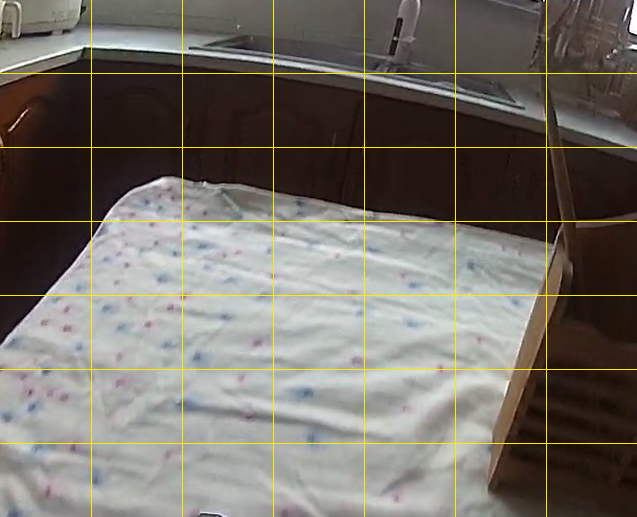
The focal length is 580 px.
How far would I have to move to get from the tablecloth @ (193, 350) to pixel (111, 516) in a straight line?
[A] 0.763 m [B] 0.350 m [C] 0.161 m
C

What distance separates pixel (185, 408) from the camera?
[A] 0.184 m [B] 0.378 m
B

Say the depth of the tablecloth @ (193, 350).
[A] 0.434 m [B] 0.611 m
A

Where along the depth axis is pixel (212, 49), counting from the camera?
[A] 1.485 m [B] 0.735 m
A

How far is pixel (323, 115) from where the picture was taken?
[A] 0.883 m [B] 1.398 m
B

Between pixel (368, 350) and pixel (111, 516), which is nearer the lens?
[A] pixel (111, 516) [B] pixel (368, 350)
A

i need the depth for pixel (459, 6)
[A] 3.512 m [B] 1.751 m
B

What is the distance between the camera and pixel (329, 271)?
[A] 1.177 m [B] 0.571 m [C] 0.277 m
B

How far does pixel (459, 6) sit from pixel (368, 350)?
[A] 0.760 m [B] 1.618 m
B

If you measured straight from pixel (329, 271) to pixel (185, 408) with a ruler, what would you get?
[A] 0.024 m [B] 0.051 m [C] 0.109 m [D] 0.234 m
D

